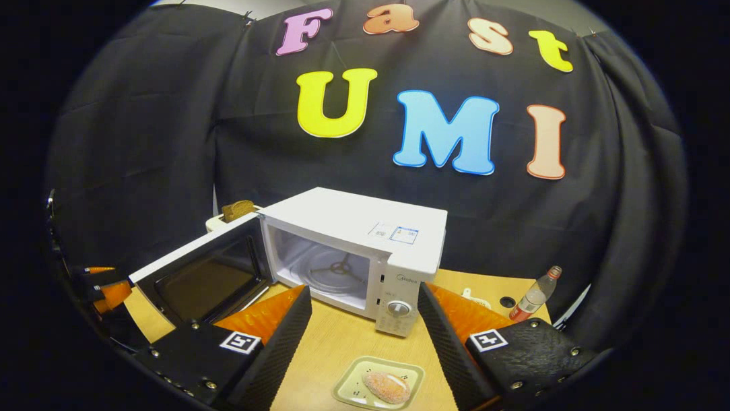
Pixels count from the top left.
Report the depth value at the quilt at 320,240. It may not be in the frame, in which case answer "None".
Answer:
None
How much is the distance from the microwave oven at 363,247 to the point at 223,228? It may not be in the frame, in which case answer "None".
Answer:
290mm.
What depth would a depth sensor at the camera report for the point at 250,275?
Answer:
466mm.
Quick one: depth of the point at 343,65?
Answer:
658mm.
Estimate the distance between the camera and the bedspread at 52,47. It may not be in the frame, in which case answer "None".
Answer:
None
